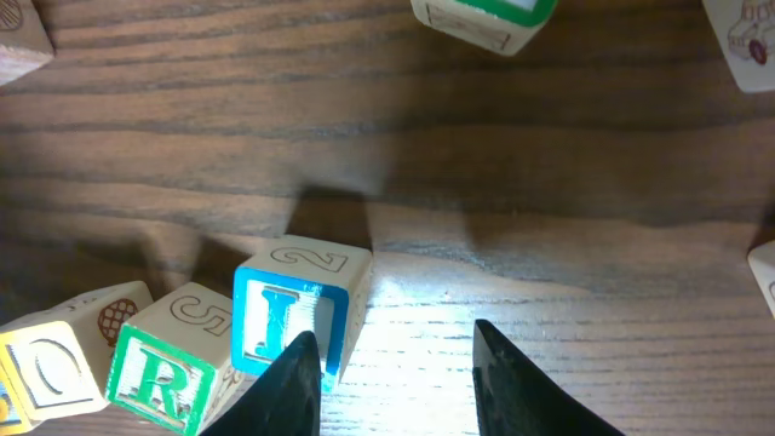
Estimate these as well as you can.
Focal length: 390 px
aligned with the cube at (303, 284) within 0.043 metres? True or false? True
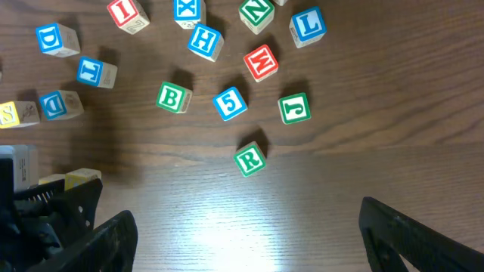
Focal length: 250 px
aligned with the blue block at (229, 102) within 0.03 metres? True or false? True
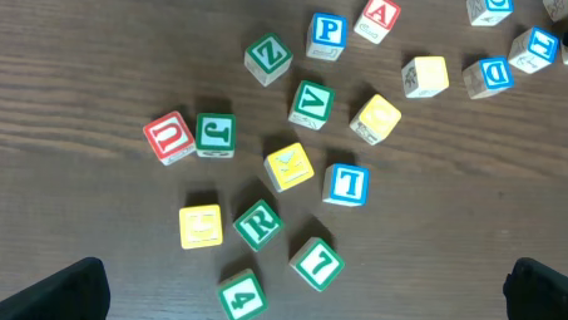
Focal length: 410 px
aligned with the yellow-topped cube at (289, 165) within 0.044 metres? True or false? False
